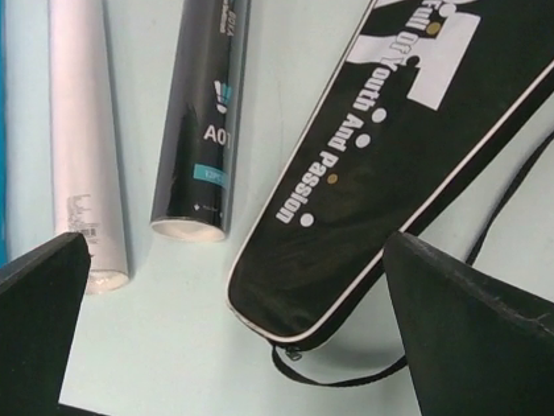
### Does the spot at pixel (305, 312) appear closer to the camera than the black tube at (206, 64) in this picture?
yes

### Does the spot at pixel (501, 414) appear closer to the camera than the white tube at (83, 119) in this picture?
yes

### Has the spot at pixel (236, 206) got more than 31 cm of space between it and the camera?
yes

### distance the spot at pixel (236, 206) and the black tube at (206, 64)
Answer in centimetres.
Roughly 13.7 cm.

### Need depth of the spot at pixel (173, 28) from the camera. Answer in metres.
It's 0.581 m away.

